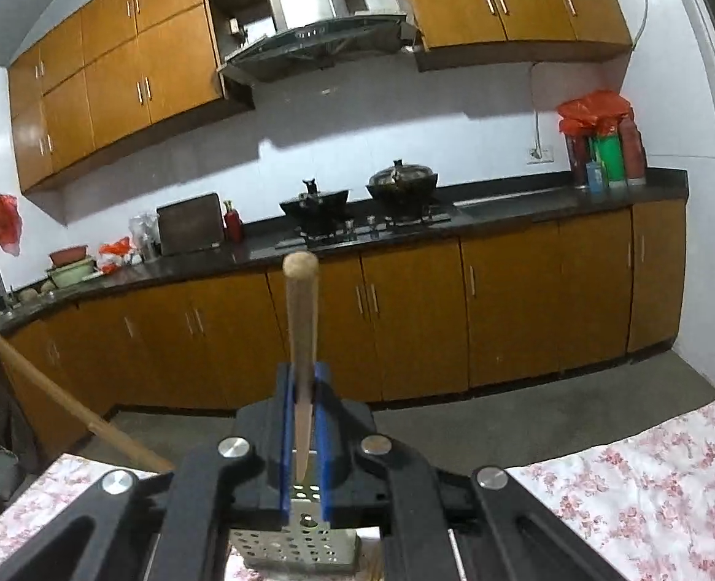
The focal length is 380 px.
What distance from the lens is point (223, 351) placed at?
1.601 meters

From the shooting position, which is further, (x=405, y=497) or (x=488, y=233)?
(x=488, y=233)

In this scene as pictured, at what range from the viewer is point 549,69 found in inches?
63.16

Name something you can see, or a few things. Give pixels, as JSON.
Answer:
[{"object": "kitchen counter", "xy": [519, 207]}]

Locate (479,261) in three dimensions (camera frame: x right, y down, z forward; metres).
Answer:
(0.465, -0.106, 1.385)

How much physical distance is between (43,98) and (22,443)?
2021 mm

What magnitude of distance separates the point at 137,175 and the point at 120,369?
3.921ft

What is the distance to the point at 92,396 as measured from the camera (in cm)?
163.1

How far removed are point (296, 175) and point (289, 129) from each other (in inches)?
9.98

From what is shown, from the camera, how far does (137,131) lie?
1.529 m

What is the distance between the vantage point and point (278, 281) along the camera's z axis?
1.476 meters

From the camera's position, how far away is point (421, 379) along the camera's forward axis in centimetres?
157.3

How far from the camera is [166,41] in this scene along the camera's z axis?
1361mm

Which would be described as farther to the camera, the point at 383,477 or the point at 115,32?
the point at 115,32

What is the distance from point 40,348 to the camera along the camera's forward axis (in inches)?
52.66

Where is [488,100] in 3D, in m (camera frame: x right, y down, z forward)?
(0.711, -0.968, 1.702)

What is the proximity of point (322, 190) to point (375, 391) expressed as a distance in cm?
104.3
